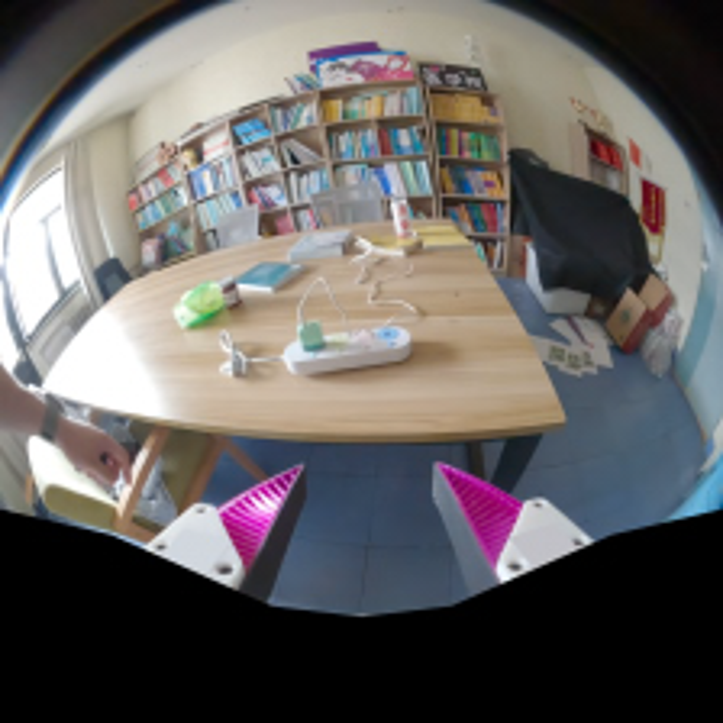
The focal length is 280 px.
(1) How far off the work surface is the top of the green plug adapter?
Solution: It reaches 85 mm.
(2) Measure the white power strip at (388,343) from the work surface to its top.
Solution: I'd say 41 mm.
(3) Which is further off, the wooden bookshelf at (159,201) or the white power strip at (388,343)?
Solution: I'd go with the wooden bookshelf.
